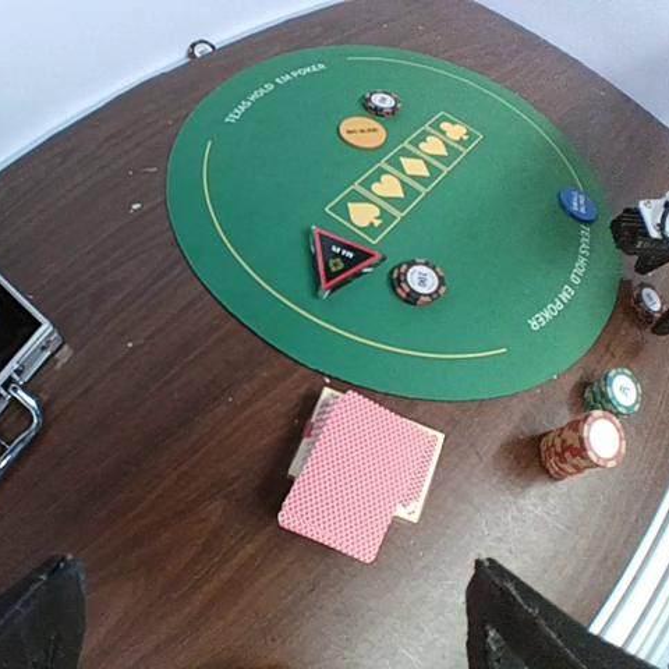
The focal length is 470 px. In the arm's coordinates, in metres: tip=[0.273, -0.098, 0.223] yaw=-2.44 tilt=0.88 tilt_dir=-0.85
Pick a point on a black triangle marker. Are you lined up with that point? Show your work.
Black triangle marker: pixel (340, 257)
Where the gripper would land if it went straight down: (279, 570)
Offset right in the picture ≈ 0.051 m
Offset up in the picture ≈ 0.236 m
Picture right, in the arm's axes = (cos(yaw), sin(yaw)) = (cos(-2.44), sin(-2.44)) = (-0.764, -0.645)
Picture up, in the arm's axes = (-sin(yaw), cos(yaw)) = (0.645, -0.764)
Move = offset right · picture right + offset up · picture up = 0.051 · (-0.764, -0.645) + 0.236 · (0.645, -0.764) = (0.113, -0.213) m
Target = tip + move = (0.273, -0.098) + (0.113, -0.213) = (0.386, -0.311) m
Length of the move = √(0.113² + (-0.213)²) = 0.241 m
Lined up (within 0.02 m)? 0.241 ≥ 0.02, so no
